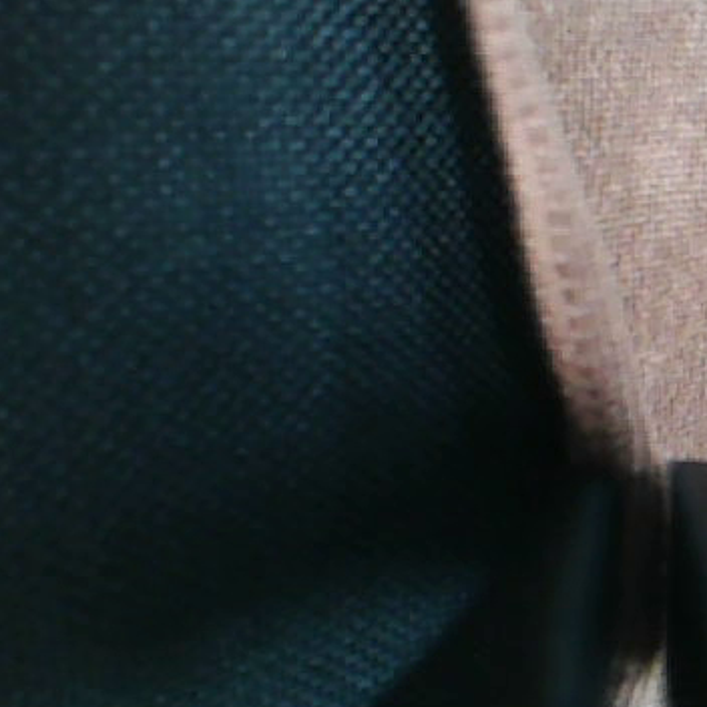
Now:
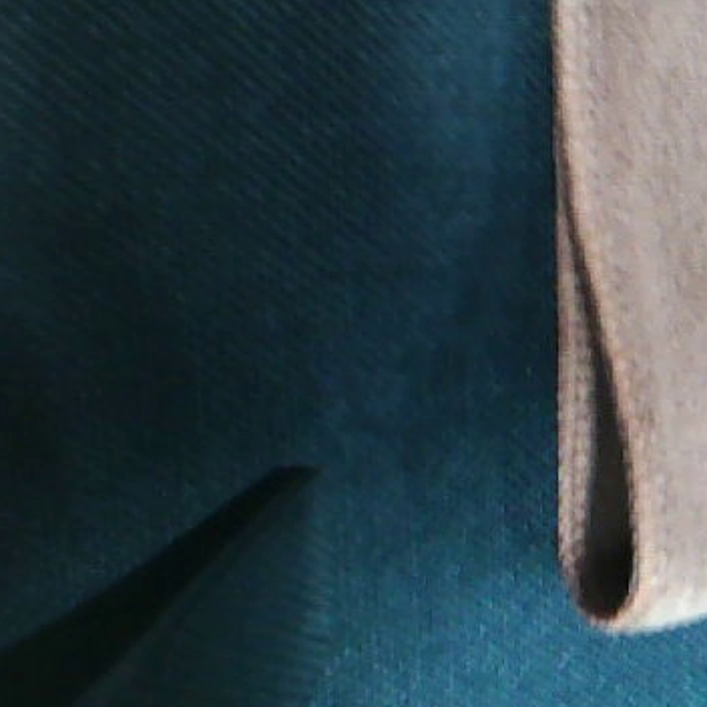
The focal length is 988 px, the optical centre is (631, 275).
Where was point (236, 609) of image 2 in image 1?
on the gripper
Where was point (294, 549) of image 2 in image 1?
on the gripper
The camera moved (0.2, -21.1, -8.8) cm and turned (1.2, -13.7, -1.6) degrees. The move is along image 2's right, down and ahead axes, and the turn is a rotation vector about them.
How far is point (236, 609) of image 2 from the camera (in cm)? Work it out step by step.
Match in image 1: it moves with the camera, so can't triangulate
Estimated depth ≈ 9.3 cm
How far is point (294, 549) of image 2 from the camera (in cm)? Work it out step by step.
Match in image 1: it moves with the camera, so can't triangulate
Estimated depth ≈ 10.6 cm
